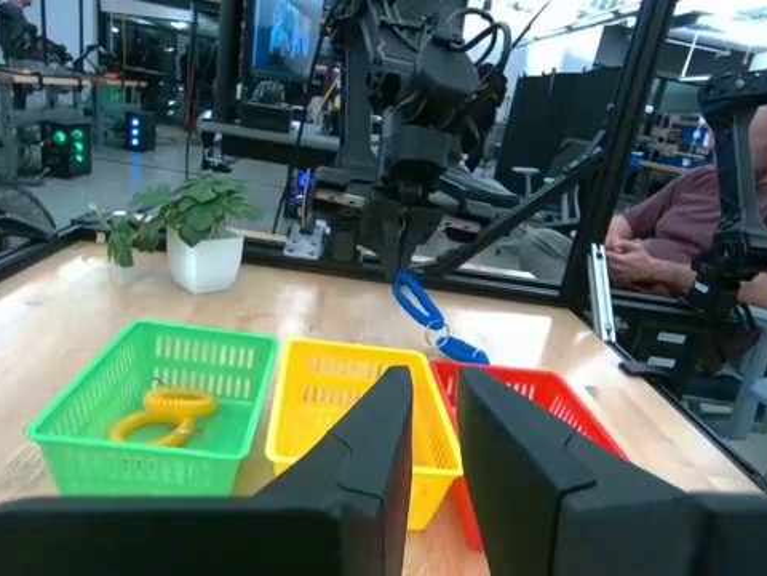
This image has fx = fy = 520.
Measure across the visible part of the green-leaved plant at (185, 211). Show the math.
Real size ≈ 16.5 cm
Opposite edges: (109, 236), (242, 194)
Apparent size = √((242 − 109)² + (236 − 194)²) = 139 px
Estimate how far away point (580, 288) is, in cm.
77.4
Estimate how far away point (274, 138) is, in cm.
111.5
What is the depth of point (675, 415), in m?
0.521
